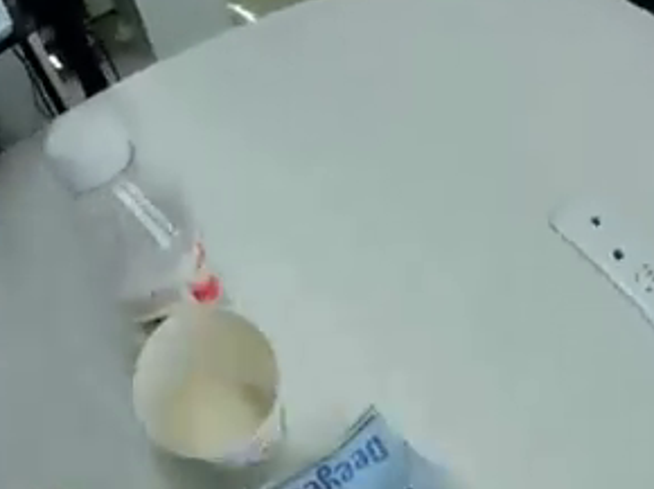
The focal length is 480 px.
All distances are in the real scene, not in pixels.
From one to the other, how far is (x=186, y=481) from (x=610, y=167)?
42.5 cm

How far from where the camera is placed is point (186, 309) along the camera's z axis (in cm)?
21.7

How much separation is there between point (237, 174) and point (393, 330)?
0.615ft

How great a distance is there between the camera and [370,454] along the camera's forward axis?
225 millimetres

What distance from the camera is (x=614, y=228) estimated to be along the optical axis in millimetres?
338

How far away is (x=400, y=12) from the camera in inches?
22.52

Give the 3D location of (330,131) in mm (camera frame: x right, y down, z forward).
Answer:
(5, -100, 418)

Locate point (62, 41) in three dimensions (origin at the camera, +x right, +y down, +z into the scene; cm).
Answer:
(-33.3, -28.2, 51.9)

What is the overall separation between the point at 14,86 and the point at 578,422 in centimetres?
190.4

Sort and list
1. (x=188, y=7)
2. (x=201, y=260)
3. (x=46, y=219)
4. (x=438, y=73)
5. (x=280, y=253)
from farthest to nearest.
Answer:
1. (x=188, y=7)
2. (x=438, y=73)
3. (x=46, y=219)
4. (x=280, y=253)
5. (x=201, y=260)

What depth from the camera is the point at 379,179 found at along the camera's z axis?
0.377 m

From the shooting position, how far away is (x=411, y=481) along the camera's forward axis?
0.729 feet

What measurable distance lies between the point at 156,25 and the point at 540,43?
5.848 ft

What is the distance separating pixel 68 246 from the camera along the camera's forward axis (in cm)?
35.5

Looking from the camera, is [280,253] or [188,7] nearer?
[280,253]

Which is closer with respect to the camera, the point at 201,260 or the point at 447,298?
the point at 201,260

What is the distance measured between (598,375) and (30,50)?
1644mm

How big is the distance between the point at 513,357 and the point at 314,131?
0.253 m

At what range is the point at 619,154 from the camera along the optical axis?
39.3 centimetres

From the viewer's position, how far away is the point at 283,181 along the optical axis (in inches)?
15.01

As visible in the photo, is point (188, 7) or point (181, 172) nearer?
point (181, 172)

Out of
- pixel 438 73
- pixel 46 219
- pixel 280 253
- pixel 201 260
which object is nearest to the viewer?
pixel 201 260

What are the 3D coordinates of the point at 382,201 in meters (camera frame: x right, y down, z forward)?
(0.042, -0.033, 0.362)
